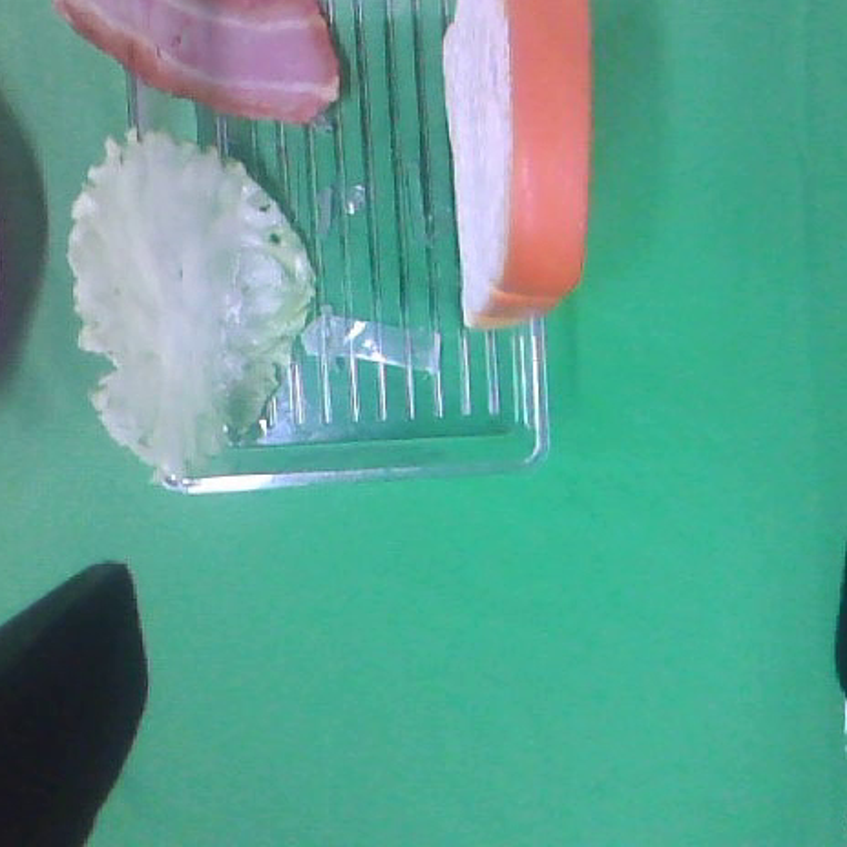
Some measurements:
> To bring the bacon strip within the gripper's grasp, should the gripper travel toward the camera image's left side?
Yes
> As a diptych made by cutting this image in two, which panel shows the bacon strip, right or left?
Left
